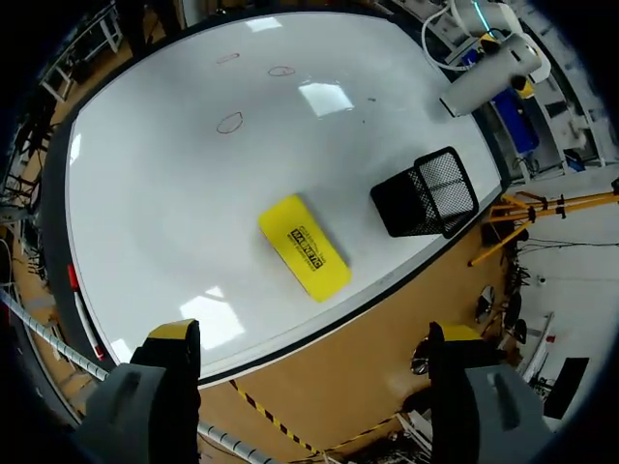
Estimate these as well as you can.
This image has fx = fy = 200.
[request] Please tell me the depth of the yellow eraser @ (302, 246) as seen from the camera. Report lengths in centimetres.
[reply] 20.3 cm
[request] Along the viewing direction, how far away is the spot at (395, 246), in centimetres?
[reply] 25.4 cm
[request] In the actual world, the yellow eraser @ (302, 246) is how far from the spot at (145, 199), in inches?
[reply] 8.2 in
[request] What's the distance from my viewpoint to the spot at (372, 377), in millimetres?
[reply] 1069 mm
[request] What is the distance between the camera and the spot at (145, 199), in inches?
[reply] 7.4 in
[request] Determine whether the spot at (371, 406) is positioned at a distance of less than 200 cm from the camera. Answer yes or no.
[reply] yes
